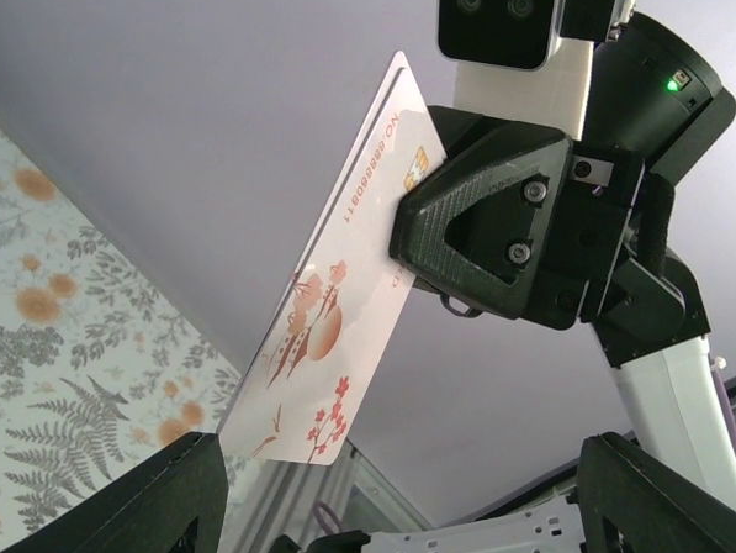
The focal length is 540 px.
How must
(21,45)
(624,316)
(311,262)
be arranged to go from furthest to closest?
1. (21,45)
2. (624,316)
3. (311,262)

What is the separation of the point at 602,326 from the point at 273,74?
50.0 cm

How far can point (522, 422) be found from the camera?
759 mm

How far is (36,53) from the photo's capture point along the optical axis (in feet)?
2.25

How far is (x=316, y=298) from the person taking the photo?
10.8 cm

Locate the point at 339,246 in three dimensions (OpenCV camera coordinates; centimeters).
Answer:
(-0.6, -0.6, 11.0)

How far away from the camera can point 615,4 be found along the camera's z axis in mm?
167

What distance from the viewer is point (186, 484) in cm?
8.3

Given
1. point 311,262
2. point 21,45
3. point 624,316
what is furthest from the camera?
point 21,45

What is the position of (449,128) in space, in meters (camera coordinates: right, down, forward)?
(0.027, -0.049, 0.175)

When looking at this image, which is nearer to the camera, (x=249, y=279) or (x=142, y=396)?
(x=142, y=396)

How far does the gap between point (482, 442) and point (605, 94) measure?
2.092 ft

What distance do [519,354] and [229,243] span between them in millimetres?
422

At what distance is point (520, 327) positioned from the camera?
70.3 centimetres

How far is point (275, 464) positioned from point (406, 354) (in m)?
0.22

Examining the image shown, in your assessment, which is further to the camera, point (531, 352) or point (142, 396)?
point (531, 352)

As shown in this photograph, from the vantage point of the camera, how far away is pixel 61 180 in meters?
0.69

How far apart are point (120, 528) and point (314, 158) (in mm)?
632

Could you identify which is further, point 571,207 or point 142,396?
point 142,396

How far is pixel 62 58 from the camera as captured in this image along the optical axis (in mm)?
681

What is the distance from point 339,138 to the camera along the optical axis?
2.152 ft

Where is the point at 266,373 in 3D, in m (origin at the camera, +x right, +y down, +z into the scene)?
(-0.019, 0.018, 0.101)

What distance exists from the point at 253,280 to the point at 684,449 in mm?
561
